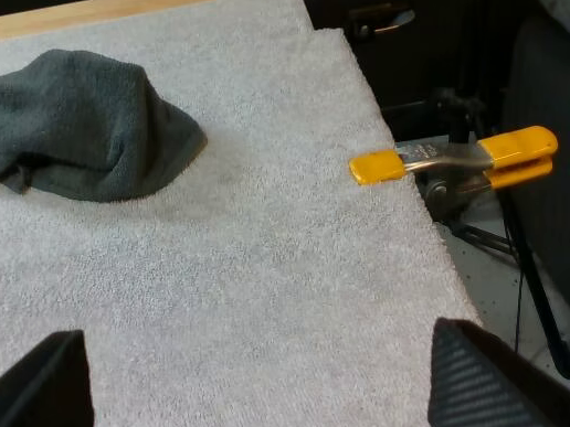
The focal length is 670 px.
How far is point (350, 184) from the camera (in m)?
0.446
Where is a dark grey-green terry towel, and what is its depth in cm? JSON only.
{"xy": [77, 127], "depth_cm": 46.0}
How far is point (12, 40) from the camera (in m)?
0.614
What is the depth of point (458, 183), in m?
0.471
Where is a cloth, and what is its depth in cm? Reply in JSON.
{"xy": [256, 303], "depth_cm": 38.8}
